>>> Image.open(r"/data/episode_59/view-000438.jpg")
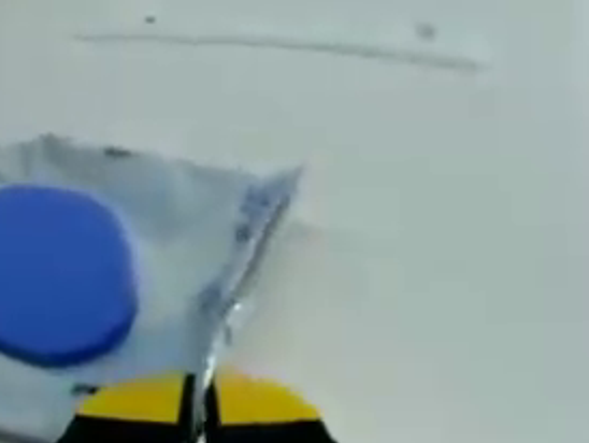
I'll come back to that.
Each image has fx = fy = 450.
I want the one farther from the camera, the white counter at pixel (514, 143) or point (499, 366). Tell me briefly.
The white counter at pixel (514, 143), I'd say.
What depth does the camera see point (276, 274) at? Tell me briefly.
16.0 cm or so.
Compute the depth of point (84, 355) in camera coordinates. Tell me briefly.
12.8 cm, roughly.
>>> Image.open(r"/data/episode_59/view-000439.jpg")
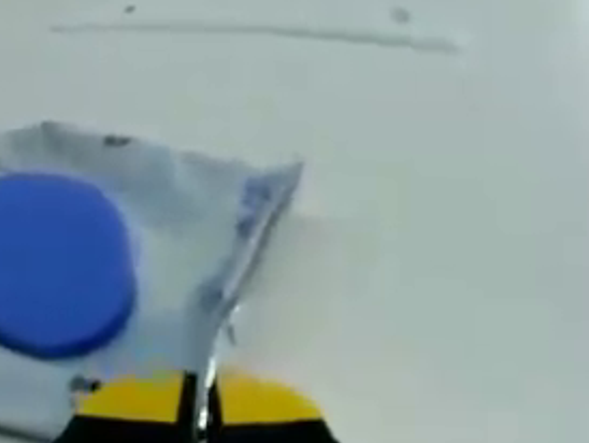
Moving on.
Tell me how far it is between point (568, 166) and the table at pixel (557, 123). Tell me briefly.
About 3.3 cm.
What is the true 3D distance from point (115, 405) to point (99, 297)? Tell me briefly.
approx 5.8 cm
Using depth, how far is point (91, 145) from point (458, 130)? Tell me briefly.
That's roughly 16.7 cm.
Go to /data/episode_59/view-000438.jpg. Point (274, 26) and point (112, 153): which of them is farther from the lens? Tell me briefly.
The more distant is point (274, 26).
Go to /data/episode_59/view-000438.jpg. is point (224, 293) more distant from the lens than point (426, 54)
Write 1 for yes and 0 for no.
0
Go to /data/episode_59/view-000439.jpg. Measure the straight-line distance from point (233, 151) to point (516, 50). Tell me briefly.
Looks like 20.1 cm.
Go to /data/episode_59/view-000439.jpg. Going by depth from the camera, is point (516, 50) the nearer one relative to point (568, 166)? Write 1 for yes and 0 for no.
0
